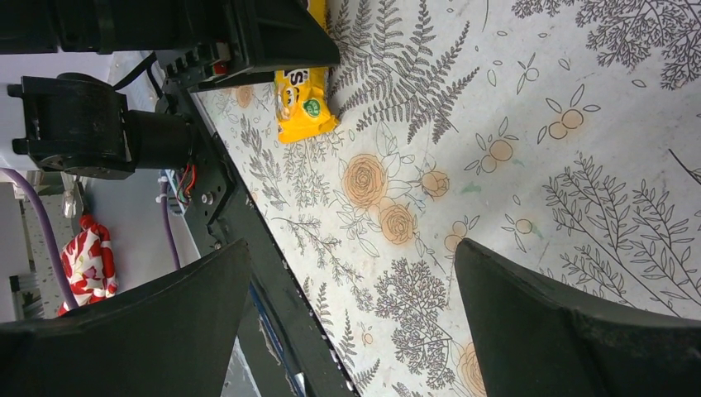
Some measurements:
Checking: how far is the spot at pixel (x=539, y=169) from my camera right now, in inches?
7.3 in

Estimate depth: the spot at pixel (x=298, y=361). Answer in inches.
12.5 in

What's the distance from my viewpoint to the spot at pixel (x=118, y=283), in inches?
24.7 in

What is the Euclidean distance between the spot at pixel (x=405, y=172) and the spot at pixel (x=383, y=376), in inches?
5.8 in

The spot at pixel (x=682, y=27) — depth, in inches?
5.8 in

